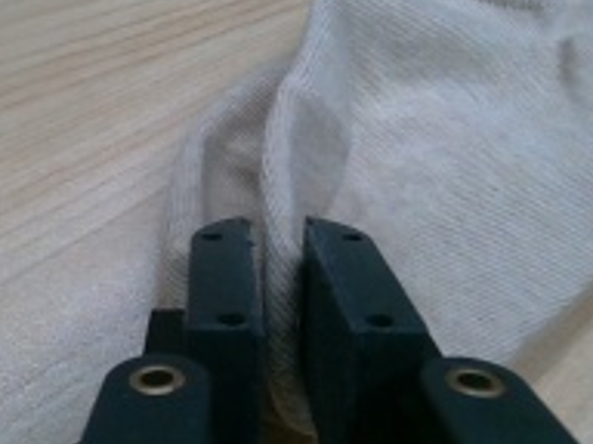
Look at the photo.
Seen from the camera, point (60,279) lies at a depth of 12.2 centimetres.
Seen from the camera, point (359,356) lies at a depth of 7.4 centimetres.
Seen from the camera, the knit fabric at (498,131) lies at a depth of 15.5 centimetres.
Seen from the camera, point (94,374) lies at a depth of 11.3 centimetres.
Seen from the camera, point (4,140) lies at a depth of 13.8 centimetres.
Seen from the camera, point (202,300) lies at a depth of 7.9 centimetres.
